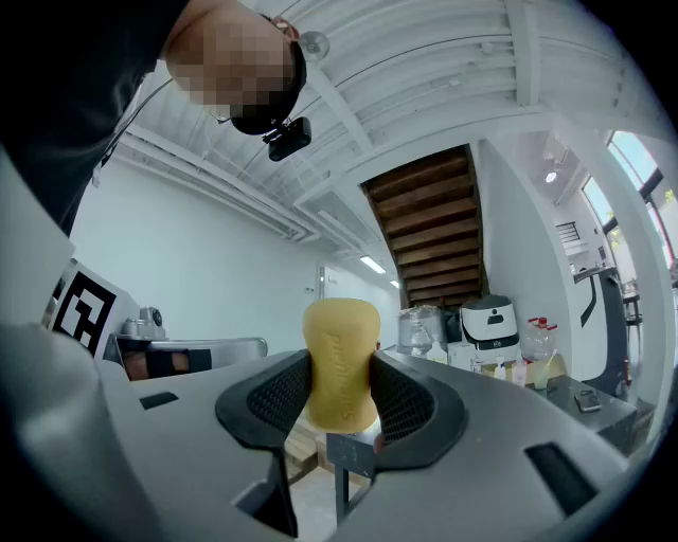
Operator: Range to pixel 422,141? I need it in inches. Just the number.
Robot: 41.0
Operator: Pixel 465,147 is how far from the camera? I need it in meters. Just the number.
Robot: 1.074
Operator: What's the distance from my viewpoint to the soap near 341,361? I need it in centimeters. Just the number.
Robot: 9.2
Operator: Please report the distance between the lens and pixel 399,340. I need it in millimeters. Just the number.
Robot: 1631
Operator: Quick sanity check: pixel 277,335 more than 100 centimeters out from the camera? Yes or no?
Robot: Yes.
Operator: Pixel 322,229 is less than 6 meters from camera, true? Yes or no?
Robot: Yes.
